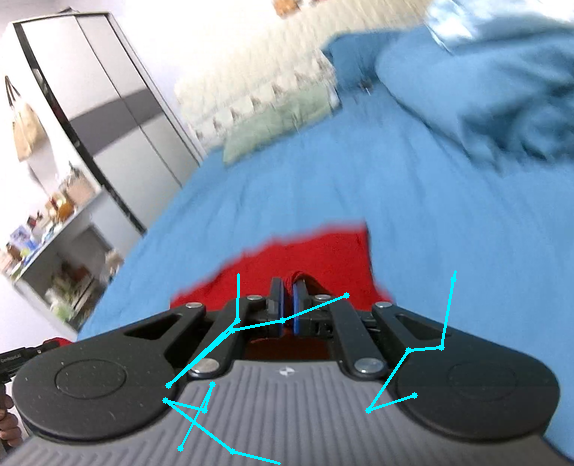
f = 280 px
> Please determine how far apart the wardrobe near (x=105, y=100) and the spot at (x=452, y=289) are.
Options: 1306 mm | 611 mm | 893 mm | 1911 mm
1911 mm
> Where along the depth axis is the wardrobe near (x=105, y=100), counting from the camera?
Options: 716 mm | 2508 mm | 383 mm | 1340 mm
1340 mm
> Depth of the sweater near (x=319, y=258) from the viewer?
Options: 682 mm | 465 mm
465 mm
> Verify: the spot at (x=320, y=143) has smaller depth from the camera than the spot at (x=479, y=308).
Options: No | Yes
No
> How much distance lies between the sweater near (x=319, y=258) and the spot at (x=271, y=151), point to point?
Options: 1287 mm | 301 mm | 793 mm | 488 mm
793 mm
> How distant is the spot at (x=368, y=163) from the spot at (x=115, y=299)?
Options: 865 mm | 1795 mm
865 mm
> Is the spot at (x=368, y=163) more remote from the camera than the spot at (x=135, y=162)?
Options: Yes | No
No
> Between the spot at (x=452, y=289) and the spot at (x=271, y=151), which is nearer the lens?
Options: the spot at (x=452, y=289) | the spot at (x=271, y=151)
the spot at (x=452, y=289)
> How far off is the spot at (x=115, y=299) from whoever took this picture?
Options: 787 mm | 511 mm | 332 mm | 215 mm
787 mm
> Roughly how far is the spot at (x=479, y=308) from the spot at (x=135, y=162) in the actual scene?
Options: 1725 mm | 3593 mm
1725 mm
